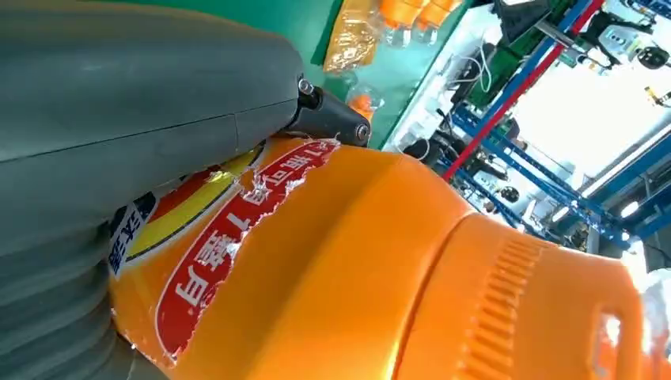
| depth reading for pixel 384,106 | 760 mm |
